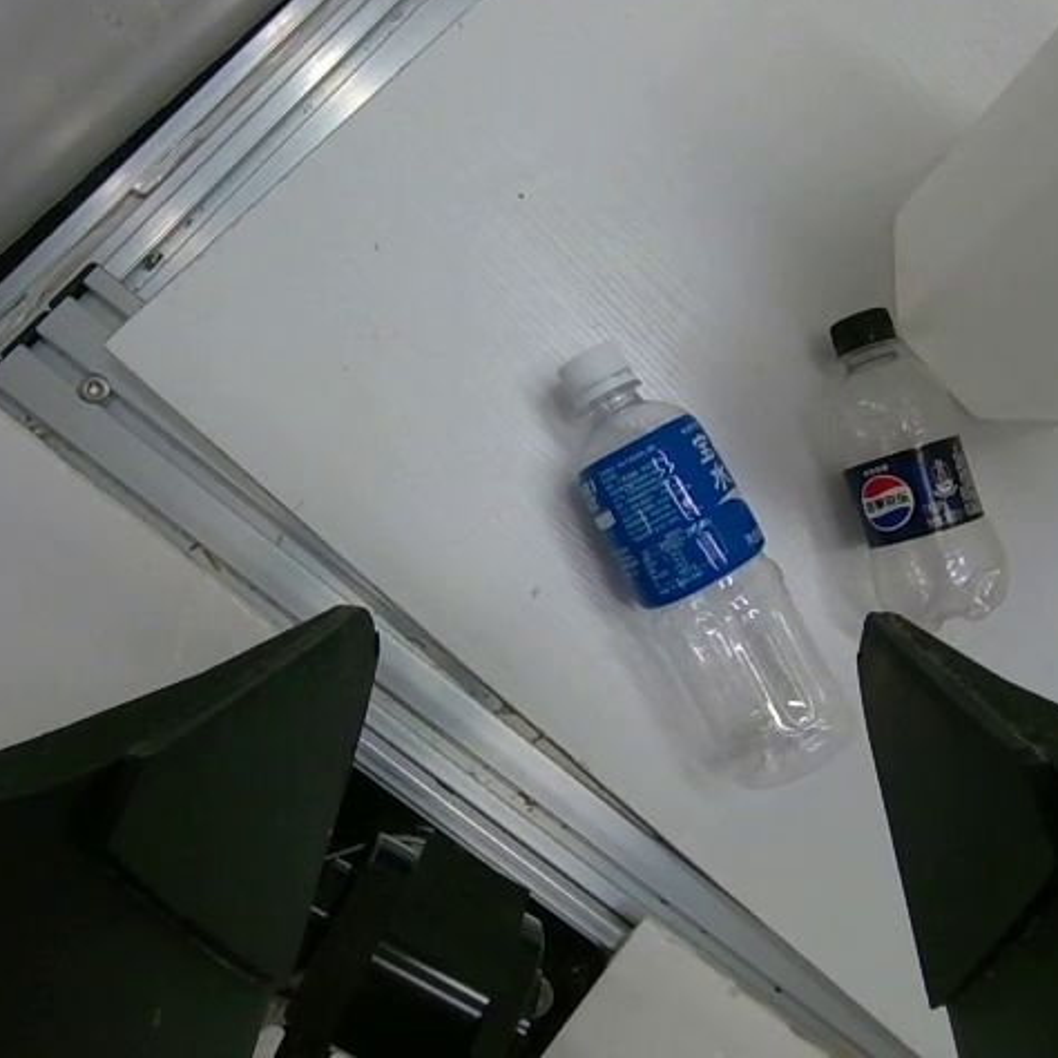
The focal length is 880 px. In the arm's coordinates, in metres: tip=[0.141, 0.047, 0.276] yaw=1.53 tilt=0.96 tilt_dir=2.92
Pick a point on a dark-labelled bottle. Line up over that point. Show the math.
Dark-labelled bottle: pixel (907, 489)
Where the gripper would land: (491, 597)
Gap right in the image ~ 0.184 m
Gap up in the image ~ 0.051 m
Image right, in the arm's axes = (cos(yaw), sin(yaw)) = (cos(1.53), sin(1.53)) = (0.041, 0.999)
Image up, in the arm's axes = (-sin(yaw), cos(yaw)) = (-0.999, 0.041)
Move = gap right * image right + gap up * image up = 0.184 * (0.041, 0.999) + 0.051 * (-0.999, 0.041) = (-0.043, 0.186) m
Target = tip + move = (0.141, 0.047) + (-0.043, 0.186) = (0.098, 0.233) m
Distance to move = sqrt((-0.043)**2 + 0.186**2) = 0.191 m
Already lined up (within 0.02 m)? 0.191 >= 0.02, so no
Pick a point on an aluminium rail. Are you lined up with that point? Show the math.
Aluminium rail: pixel (280, 590)
Where the gripper would land: (491, 597)
Gap right in the image ~ -0.095 m
Gap up in the image ~ 0.004 m
Image right, in the arm's axes = (cos(yaw), sin(yaw)) = (cos(1.53), sin(1.53)) = (0.041, 0.999)
Image up, in the arm's axes = (-sin(yaw), cos(yaw)) = (-0.999, 0.041)
Move = gap right * image right + gap up * image up = -0.095 * (0.041, 0.999) + 0.004 * (-0.999, 0.041) = (-0.008, -0.095) m
Target = tip + move = (0.141, 0.047) + (-0.008, -0.095) = (0.133, -0.048) m
Distance to move = sqrt((-0.008)**2 + (-0.095)**2) = 0.095 m
Lined up (within 0.02 m)? 0.095 >= 0.02, so no
